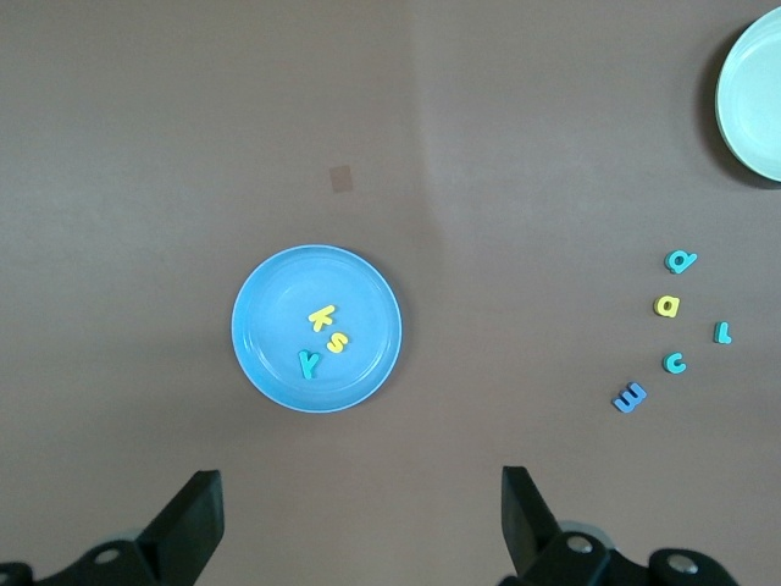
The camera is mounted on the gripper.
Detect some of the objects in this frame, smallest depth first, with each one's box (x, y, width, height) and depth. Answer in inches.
- blue plate: [716, 9, 65, 172], 21.1 in
- yellow letter: [309, 305, 27, 27], 22.2 in
- yellow letter: [326, 332, 23, 22], 22.3 in
- blue letter: [665, 250, 33, 25], 22.3 in
- blue plate: [232, 245, 169, 168], 22.3 in
- blue letter: [299, 350, 21, 30], 22.4 in
- yellow letter: [654, 295, 26, 22], 22.4 in
- blue letter: [714, 322, 18, 22], 22.5 in
- blue letter: [663, 353, 24, 22], 22.7 in
- blue letter: [613, 382, 34, 32], 22.8 in

